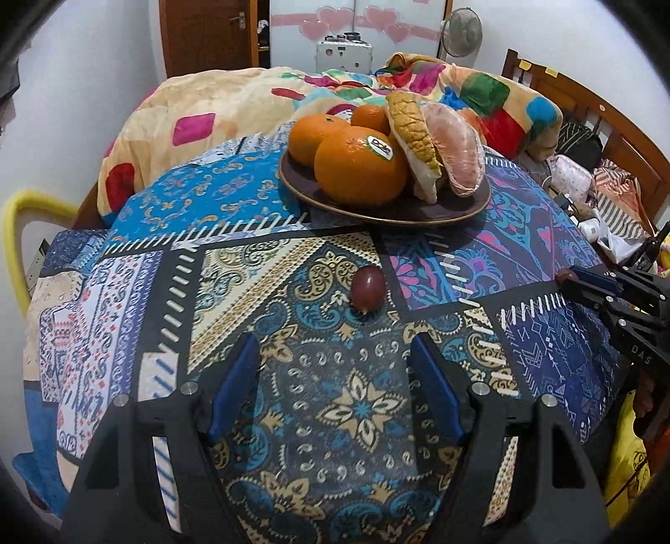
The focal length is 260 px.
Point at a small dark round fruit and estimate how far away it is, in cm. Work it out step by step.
Pixel: (368, 284)
Opposite edges: (366, 313), (370, 265)
Size in pixels = √((370 - 366)² + (313 - 265)²) = 48 px
Physical size ≈ 2.6 cm
Depth = focal length × physical size / size in pixels = 260 × 2.6 / 48 = 14.1 cm
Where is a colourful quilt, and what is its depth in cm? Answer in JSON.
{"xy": [315, 461], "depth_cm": 8.8}
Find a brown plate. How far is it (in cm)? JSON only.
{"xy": [405, 210], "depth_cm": 17.9}
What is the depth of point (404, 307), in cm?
14.1
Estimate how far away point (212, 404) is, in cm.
6.6
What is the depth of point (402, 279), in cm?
15.3
